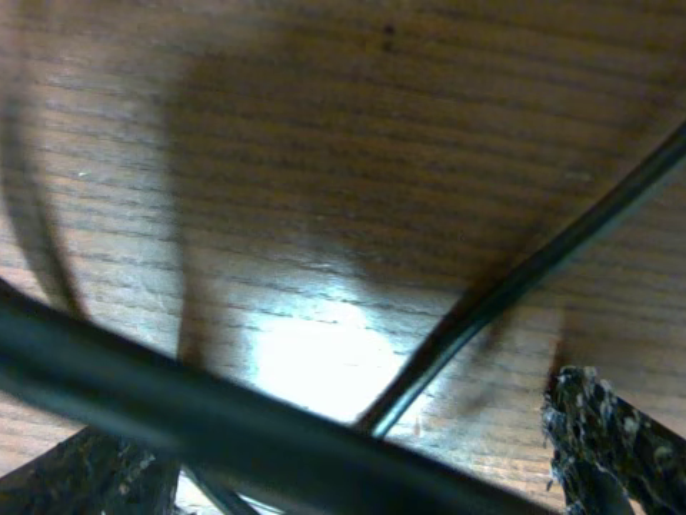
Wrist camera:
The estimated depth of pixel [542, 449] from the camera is 10.2 centimeters.
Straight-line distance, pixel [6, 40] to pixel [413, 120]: 6.9 centimeters.
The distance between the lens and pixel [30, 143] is 8.5 centimeters.
